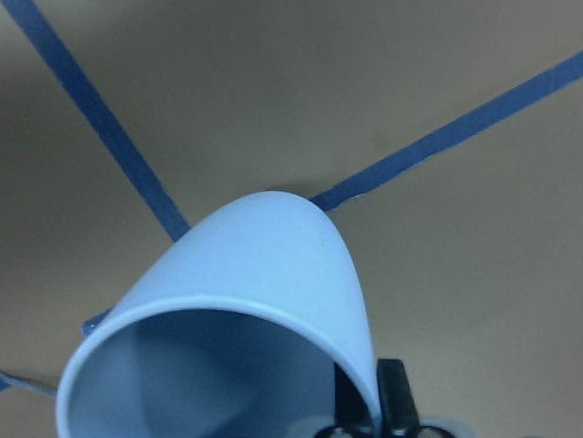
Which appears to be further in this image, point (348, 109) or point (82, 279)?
point (82, 279)

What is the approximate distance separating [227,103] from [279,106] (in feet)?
0.07

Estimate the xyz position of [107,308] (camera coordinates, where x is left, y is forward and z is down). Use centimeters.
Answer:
(8.0, 24.8, 3.9)

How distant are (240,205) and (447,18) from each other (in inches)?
4.18

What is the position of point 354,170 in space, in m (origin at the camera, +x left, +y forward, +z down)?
(-0.026, 0.226, -0.020)

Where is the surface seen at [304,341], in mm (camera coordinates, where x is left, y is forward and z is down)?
(-5, 212, 47)

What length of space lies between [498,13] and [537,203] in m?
0.08

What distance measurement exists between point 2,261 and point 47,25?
0.329ft

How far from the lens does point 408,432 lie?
0.12m

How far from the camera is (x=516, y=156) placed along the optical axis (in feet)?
0.73

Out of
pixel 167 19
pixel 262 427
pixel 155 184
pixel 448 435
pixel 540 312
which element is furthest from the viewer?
pixel 540 312

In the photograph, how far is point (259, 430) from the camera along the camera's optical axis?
184 millimetres

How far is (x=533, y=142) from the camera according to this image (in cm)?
22.2

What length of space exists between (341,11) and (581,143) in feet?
0.37

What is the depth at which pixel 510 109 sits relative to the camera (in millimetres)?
217

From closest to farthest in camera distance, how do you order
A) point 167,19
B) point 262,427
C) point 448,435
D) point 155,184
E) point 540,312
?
point 448,435, point 262,427, point 167,19, point 155,184, point 540,312

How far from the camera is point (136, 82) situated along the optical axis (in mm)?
213

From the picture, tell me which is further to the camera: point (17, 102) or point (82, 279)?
point (82, 279)

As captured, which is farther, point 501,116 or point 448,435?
point 501,116

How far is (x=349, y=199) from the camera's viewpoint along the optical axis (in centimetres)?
23.0

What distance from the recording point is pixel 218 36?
0.679ft

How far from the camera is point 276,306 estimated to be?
0.406 feet

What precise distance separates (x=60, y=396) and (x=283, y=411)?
0.260ft
